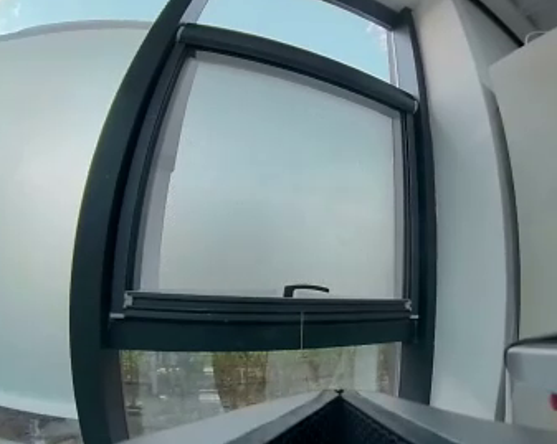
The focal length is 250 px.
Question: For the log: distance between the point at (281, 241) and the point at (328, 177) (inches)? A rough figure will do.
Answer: 10 in

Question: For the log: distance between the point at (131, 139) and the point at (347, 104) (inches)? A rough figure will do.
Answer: 28 in

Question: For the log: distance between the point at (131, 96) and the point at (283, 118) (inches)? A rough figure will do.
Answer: 17 in

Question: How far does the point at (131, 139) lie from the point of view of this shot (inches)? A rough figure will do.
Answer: 23 in

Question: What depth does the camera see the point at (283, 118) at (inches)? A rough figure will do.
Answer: 32 in

